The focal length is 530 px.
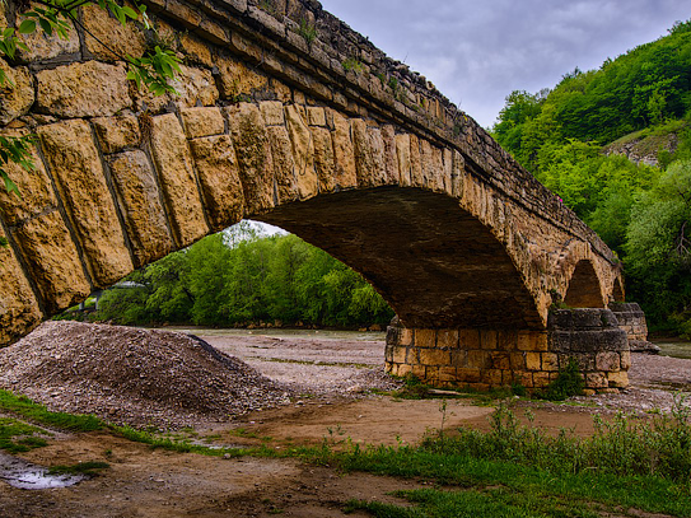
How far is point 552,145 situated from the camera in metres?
47.8

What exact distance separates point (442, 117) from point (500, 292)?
4138 mm

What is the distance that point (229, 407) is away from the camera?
8.48 m

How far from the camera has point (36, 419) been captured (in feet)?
23.8

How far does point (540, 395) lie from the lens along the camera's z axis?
10.1 m

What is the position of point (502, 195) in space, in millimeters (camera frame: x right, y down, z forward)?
(2419, -980, 8452)

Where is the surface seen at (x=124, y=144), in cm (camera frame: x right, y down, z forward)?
(-120, -61, 282)

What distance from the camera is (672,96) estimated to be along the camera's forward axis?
5233 centimetres

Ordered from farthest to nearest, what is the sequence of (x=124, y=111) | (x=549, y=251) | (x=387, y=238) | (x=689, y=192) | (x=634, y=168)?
(x=634, y=168), (x=689, y=192), (x=549, y=251), (x=387, y=238), (x=124, y=111)

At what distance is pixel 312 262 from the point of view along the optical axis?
136ft

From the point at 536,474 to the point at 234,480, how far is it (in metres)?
2.90

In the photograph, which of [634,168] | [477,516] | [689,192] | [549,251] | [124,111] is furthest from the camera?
[634,168]

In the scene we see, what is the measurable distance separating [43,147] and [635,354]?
22.8 m

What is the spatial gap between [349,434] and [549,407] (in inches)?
160

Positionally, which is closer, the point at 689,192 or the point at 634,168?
the point at 689,192

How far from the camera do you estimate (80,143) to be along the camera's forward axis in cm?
260

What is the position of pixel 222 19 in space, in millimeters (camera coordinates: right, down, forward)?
(-842, -1601, 3587)

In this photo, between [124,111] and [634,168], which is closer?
[124,111]

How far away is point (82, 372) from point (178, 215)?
302 inches

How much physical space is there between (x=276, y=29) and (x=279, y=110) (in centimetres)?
56

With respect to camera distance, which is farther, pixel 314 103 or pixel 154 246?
pixel 314 103

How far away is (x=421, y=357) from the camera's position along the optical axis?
11.6m

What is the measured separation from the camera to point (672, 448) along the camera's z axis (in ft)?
18.3
